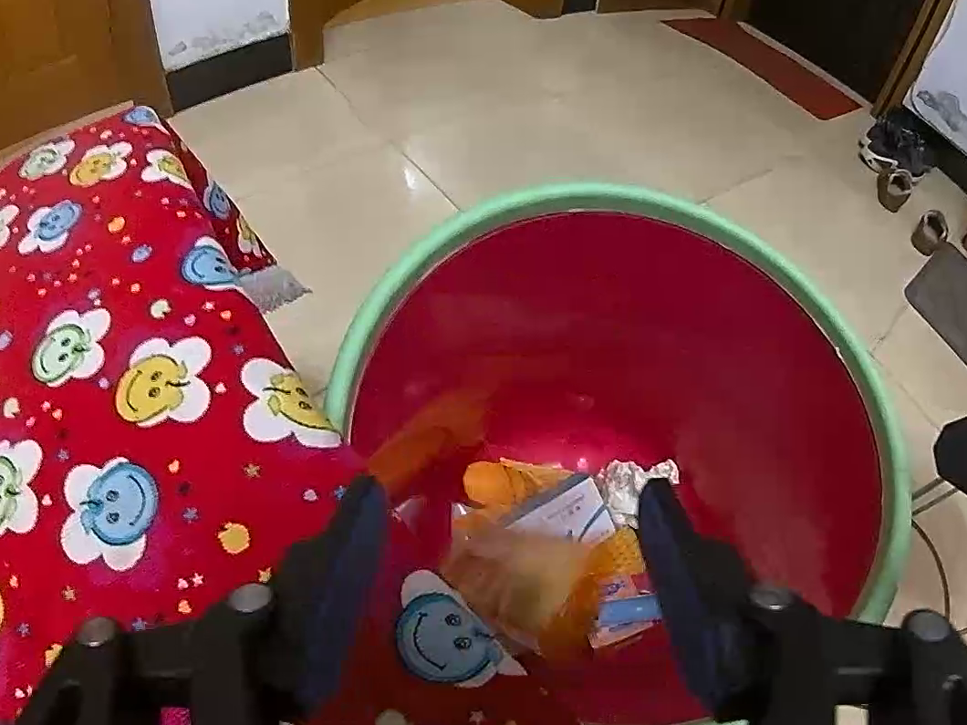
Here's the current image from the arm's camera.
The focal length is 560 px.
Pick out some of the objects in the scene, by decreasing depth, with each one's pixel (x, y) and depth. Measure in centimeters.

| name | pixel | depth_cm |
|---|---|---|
| red door mat | [816, 95] | 175.0 |
| crumpled white tissue | [620, 482] | 38.7 |
| orange plastic wrapper | [503, 482] | 38.6 |

